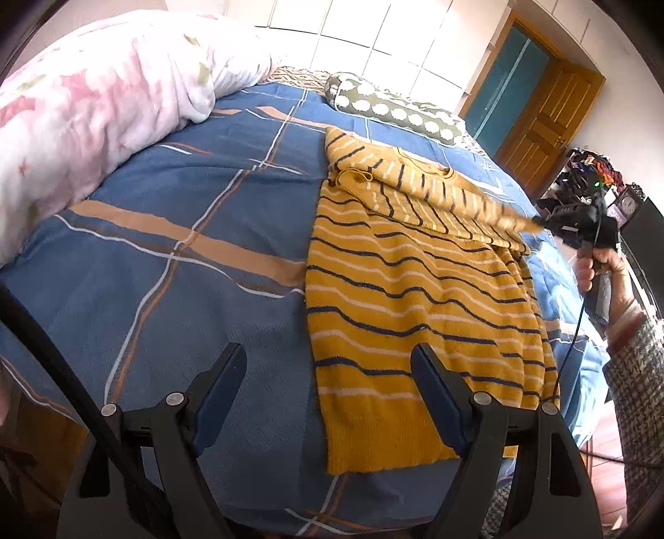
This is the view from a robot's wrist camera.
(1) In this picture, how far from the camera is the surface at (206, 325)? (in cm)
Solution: 16.8
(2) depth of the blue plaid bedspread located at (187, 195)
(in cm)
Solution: 24.6
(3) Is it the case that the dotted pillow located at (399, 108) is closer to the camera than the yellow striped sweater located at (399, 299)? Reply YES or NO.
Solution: NO.
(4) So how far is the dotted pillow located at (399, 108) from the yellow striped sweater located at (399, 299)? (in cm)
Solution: 58.6
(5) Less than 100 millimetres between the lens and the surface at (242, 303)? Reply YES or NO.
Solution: NO.
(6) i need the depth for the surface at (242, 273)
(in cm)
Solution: 20.9
